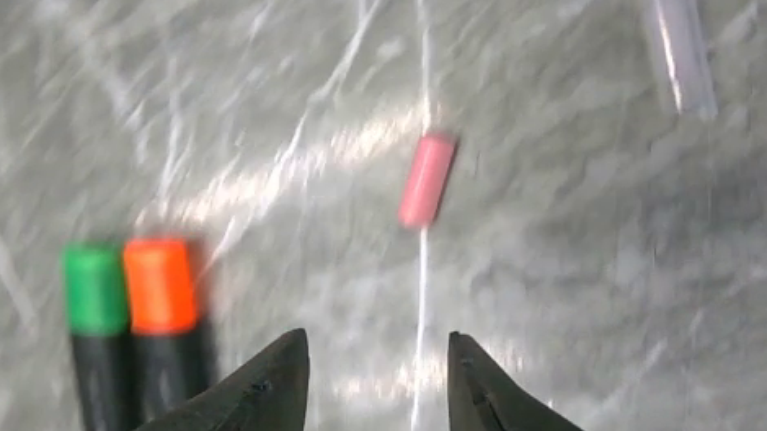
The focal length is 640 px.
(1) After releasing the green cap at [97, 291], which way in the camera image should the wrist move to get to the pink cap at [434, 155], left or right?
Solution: Right
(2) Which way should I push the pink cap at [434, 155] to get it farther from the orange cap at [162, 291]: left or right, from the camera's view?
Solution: Right
